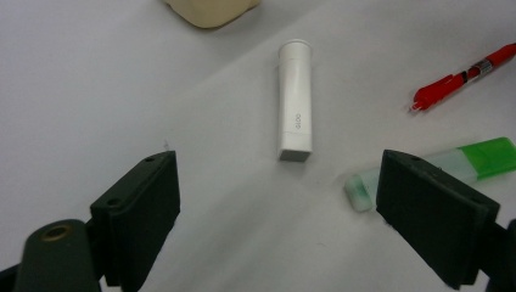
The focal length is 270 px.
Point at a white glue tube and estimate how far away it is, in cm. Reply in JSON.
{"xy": [295, 144], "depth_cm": 16.1}
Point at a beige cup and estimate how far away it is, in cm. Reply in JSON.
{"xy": [208, 13], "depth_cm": 20.5}
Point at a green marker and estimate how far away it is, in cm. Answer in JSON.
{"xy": [481, 161], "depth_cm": 17.0}
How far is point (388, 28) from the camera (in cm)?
24.9
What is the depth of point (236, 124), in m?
0.19
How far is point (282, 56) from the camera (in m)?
0.20
